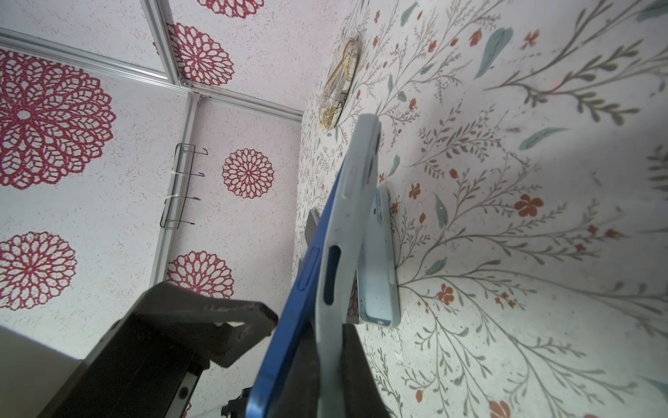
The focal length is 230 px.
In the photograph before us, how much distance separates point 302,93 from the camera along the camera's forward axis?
2.654 feet

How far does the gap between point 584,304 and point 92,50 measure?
3.598 ft

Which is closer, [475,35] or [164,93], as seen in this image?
[475,35]

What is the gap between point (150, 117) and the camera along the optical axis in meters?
0.731

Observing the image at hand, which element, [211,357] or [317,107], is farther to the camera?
[317,107]

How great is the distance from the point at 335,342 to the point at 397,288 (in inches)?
7.47

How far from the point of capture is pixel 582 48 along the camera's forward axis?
12.7 cm

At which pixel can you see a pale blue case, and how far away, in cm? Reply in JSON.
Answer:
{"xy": [379, 260], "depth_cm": 27.6}

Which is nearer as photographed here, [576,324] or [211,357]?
[576,324]

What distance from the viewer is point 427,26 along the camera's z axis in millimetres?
252

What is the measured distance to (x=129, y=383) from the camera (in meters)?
0.120

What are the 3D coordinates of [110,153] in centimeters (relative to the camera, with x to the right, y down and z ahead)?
(-64.2, -13.3, 67.3)

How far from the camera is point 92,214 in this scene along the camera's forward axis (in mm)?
630

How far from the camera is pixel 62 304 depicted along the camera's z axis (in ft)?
1.878

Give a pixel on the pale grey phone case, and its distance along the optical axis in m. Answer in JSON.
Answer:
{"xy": [343, 232], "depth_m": 0.099}

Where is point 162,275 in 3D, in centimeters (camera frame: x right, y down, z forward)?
(-46.5, 18.7, 64.0)

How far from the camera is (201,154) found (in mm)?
761

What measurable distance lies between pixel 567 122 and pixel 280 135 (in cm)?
84.2

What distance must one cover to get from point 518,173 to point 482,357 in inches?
4.64
